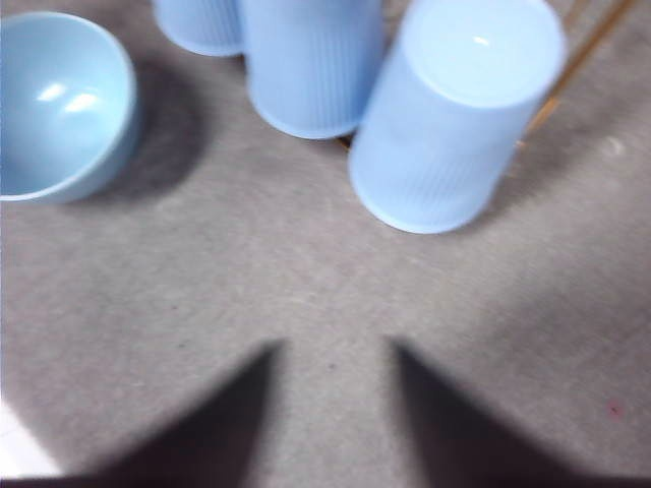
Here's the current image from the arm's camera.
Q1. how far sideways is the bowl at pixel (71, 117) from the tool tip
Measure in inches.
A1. Roughly 7.1in left.

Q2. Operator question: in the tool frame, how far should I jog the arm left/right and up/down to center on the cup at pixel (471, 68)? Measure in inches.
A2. Move 1.8in right and 2.8in up.

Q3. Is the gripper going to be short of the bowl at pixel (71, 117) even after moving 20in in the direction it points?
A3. no

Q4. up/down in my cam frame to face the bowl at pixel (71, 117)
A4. That's a move up.

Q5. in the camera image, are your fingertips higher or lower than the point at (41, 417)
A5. In the camera image, the fingertips appear higher than the point at (41, 417).

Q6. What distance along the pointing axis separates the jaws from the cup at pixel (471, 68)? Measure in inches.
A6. Estimated 2.6in.

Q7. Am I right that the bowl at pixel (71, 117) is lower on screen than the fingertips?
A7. No.

